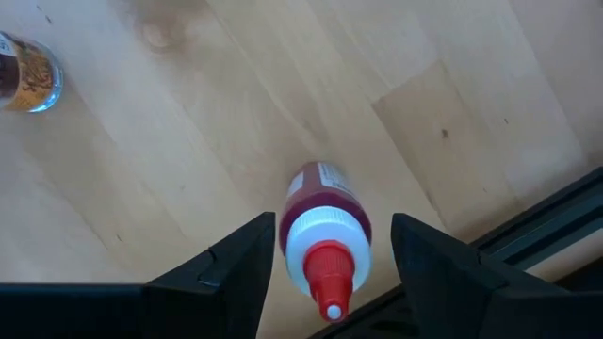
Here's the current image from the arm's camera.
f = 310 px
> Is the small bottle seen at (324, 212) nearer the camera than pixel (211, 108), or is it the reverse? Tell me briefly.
The small bottle seen at (324, 212) is the nearer one.
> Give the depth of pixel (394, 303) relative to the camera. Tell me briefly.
Close to 18.9 cm.
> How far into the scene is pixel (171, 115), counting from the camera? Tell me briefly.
18.0 cm, roughly.
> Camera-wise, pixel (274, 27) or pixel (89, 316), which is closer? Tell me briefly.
The nearer one is pixel (89, 316).
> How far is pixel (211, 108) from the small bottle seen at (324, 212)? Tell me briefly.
That's roughly 11.5 cm.
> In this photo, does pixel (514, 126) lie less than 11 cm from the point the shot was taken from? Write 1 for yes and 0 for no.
0
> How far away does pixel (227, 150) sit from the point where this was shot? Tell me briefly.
Estimated at 18.4 cm.
